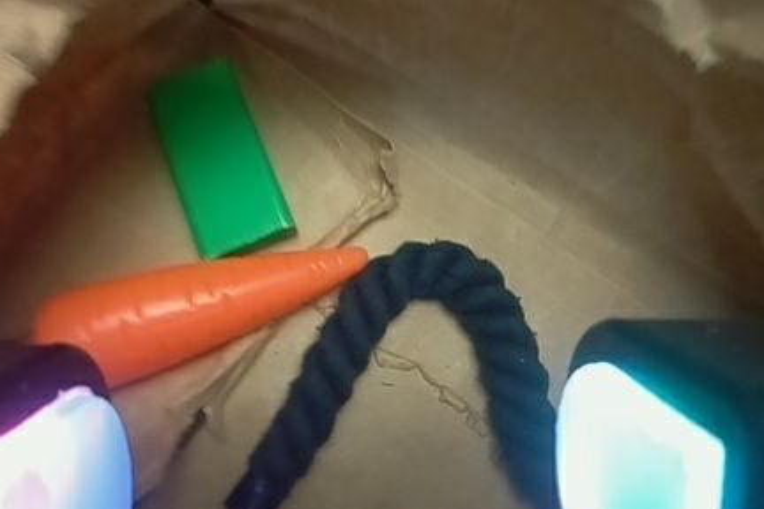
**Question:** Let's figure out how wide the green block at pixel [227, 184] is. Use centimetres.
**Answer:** 2.9 cm.

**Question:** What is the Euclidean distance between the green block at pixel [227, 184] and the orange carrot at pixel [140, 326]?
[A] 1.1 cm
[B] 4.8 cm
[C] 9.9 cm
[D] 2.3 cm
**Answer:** B

